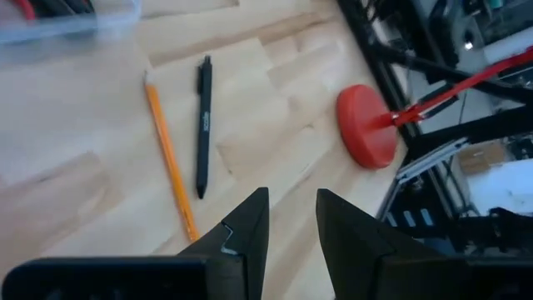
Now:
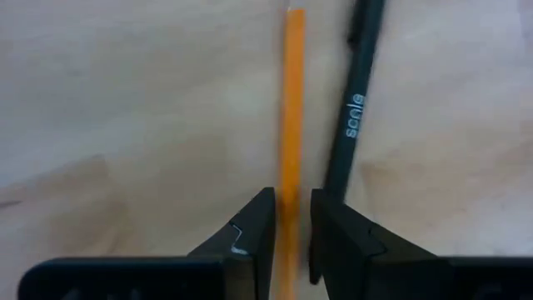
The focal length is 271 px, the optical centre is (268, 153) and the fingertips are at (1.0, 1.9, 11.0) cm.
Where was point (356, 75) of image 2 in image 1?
[203, 106]
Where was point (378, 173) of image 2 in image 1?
[223, 147]
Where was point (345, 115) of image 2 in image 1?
[202, 122]
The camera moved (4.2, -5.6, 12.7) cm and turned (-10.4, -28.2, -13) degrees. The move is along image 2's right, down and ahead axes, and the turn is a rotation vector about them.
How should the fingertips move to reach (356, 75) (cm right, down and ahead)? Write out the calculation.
Same point in image 1: (203, 106)
Lens distortion: small
With the camera's turn undone = (203, 106) rotated by (10.4, 28.2, 13) degrees = (358, 53)
Disparity in y = 53 - 75 = -22 px
Pixels from centre = 53 - 153 = -100 px
Depth = (focal length * move down - pixels from centre * move ahead) / disparity = (271 * (-5.6) - (-100) * 12.7) / (-22) = (-1517.6 - (-1270)) / (-22) = -247.6 / (-22) = 11.3 cm
Right of the camera = (x - centre x) * depth / focal length = (356 - 268) * 11.3 / 271 = 3.7 cm
Down from the camera = (y - centre y) * depth / focal length = (75 - 153) * 11.3 / 271 = -3.3 cm
Offset = (right, down, depth) - fingertips = (3.7, -3.3, 11.3) - (1.0, 1.9, 11.0) = (2.7, -5.2, 0.3) cm
Would closing now pinch that exact spot? no
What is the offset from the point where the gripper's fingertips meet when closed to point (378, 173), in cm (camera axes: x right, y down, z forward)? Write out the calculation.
Same point in image 1: (223, 147)
Lens distortion: small
With the camera's turn undone = (223, 147) rotated by (10.4, 28.2, 13) degrees = (369, 100)
Disparity in y = 100 - 173 = -73 px
Pixels from centre = 100 - 153 = -53 px
Depth = (focal length * move down - pixels from centre * move ahead) / disparity = (271 * (-5.6) - (-53) * 12.7) / (-73) = (-1517.6 - (-673.1)) / (-73) = -844.5 / (-73) = 11.6 cm
Right of the camera = (x - centre x) * depth / focal length = (378 - 268) * 11.6 / 271 = 4.7 cm
Down from the camera = (y - centre y) * depth / focal length = (173 - 153) * 11.6 / 271 = 0.9 cm
Offset = (right, down, depth) - fingertips = (4.7, 0.9, 11.6) - (1.0, 1.9, 11.0) = (3.7, -1.0, 0.6) cm
Would closing now pinch that exact spot? maybe
